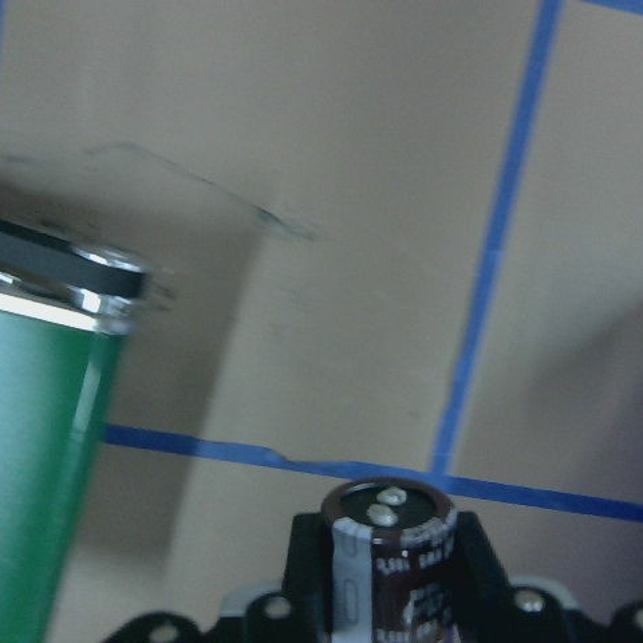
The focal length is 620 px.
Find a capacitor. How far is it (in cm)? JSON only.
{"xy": [390, 523], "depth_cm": 12.4}
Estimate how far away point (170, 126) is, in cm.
27.2
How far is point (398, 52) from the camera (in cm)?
27.3
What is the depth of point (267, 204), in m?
0.280
